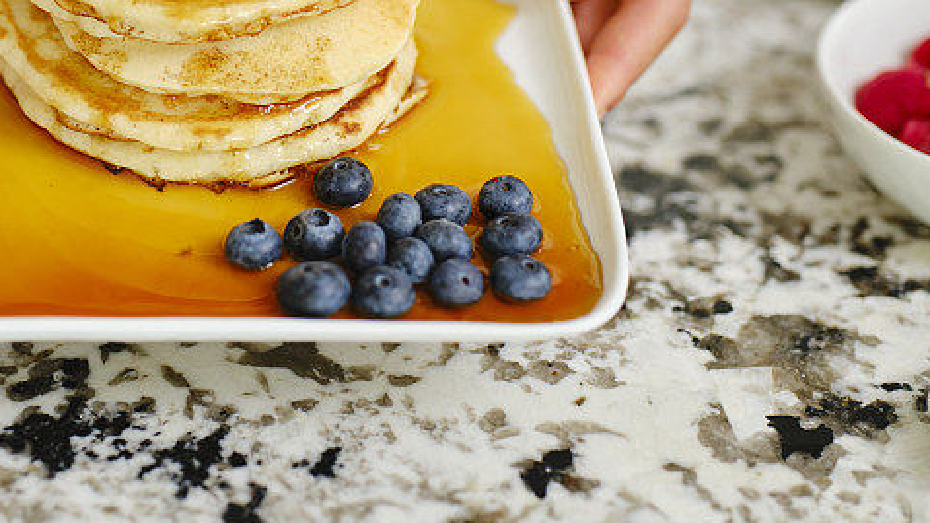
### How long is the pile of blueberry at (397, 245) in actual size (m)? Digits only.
0.082

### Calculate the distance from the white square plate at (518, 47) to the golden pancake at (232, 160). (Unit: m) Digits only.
0.100

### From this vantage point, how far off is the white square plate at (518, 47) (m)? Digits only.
0.640

